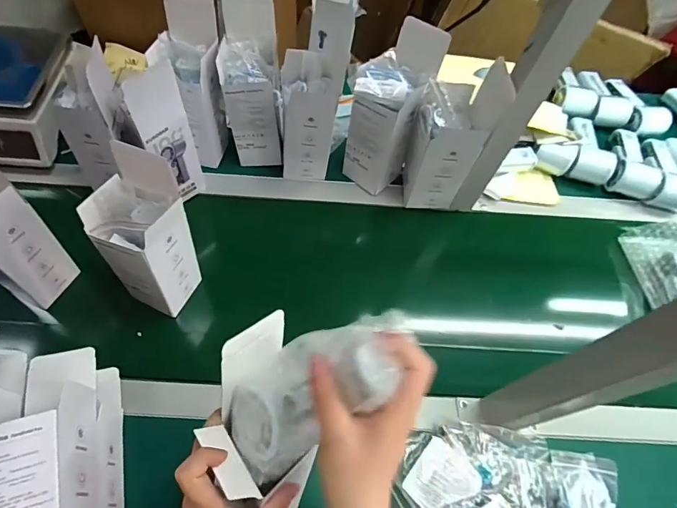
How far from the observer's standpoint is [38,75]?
0.608 meters

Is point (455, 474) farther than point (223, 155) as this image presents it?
No

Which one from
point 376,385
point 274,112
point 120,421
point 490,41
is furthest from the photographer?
point 490,41

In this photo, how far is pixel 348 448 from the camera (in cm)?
26.2

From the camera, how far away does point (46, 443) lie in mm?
343

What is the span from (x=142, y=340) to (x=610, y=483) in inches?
23.54

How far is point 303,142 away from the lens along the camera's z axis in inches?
24.66

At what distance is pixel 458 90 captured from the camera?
569mm

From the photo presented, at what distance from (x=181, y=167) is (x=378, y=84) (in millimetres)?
300

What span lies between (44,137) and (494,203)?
72.8 centimetres

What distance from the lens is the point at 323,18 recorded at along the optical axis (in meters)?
0.685

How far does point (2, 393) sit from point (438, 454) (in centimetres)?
47.9

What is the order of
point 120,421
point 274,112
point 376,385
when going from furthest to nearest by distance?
point 274,112 → point 120,421 → point 376,385

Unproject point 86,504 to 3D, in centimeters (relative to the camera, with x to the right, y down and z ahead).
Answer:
(-23.0, 22.8, 36.2)

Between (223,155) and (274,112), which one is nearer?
(274,112)

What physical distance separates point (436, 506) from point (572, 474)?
0.164 meters

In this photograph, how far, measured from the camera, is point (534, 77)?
50.7cm

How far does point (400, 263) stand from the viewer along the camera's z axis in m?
0.884

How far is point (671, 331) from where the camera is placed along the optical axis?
1.031 ft

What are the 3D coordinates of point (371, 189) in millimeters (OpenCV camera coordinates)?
(52, -108, 709)

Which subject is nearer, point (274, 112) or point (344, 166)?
point (274, 112)

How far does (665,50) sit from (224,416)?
1.336 meters

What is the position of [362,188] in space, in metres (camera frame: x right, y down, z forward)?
(0.037, -0.112, 0.727)
